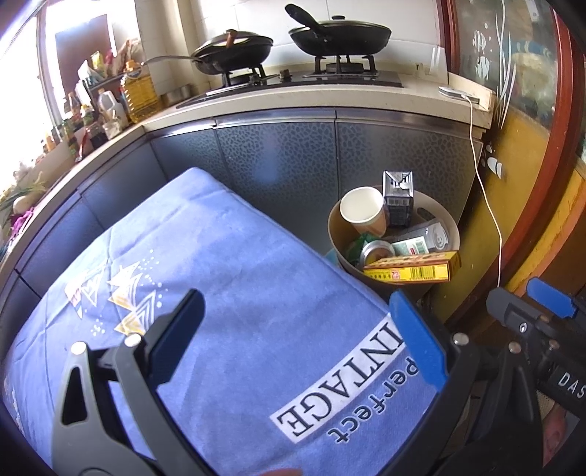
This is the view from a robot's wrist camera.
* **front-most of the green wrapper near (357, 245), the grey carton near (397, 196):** The grey carton
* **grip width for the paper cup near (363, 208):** 0.07 meters
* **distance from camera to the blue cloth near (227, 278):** 0.24 meters
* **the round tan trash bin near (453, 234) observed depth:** 0.29 meters
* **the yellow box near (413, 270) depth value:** 0.23 meters
